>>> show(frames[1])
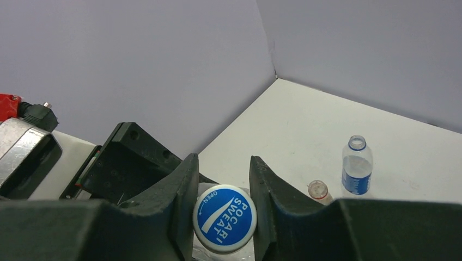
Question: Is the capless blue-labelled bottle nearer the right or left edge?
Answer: right

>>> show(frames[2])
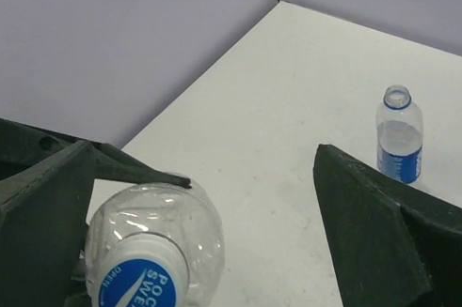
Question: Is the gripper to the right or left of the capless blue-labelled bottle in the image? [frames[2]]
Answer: left

